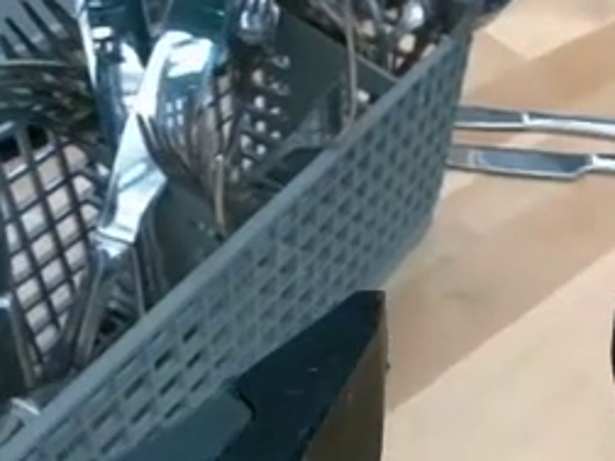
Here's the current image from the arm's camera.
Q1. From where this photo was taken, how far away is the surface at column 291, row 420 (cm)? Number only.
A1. 7.3

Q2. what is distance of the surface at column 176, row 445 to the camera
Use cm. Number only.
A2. 6.7

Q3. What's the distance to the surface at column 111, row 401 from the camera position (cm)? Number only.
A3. 21.5

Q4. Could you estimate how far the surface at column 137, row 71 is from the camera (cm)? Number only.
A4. 24.0

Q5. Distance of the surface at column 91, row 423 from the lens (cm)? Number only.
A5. 21.3

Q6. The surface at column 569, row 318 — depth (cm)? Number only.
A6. 37.7

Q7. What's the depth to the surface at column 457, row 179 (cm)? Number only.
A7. 44.1

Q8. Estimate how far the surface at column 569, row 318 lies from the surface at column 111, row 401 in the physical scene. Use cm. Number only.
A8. 24.1

